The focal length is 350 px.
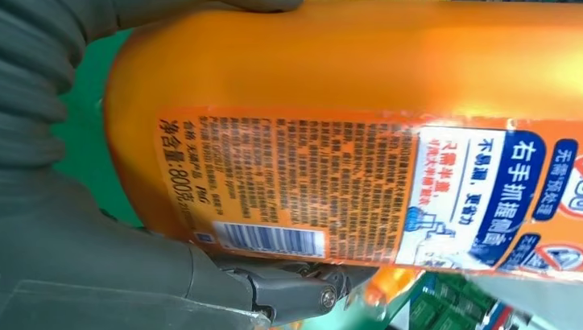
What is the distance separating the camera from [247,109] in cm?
8.3

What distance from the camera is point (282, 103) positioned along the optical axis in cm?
8.2

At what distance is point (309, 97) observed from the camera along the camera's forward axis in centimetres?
8.1

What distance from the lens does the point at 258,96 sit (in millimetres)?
83

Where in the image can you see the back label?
(365, 194)

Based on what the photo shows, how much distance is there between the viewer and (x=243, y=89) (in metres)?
0.083
